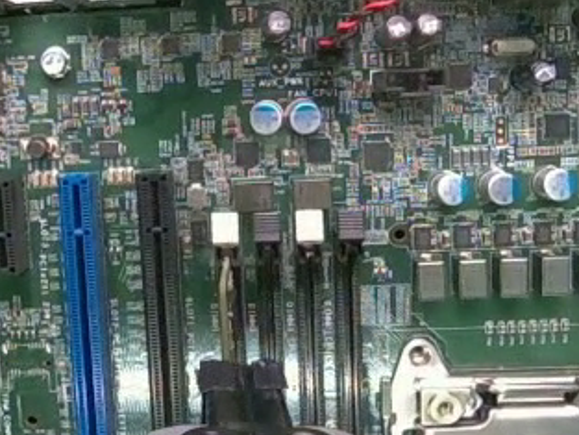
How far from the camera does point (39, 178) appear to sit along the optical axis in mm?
192

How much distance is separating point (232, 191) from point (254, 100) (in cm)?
2.5

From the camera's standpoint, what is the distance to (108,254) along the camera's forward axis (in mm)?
197

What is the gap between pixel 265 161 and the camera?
195 mm

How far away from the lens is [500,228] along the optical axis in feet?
0.66

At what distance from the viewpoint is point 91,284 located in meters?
0.19

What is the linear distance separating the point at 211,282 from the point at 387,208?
0.05m

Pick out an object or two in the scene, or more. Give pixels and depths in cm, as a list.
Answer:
- processor socket (533, 404): 20.5 cm

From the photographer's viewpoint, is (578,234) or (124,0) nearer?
(124,0)

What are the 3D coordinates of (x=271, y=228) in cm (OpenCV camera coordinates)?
(-0.5, 0.3, 17.9)

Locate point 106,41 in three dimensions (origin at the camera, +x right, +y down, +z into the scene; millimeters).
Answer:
(-49, -47, 187)

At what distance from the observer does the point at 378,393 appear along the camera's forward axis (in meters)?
0.21

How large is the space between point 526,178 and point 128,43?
0.363ft

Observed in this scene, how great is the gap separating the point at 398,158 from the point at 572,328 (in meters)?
0.07

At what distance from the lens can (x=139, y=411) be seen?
20.4 cm

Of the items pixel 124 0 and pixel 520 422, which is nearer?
pixel 124 0

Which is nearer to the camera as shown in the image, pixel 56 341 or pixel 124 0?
pixel 124 0

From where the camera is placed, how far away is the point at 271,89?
19.2 centimetres
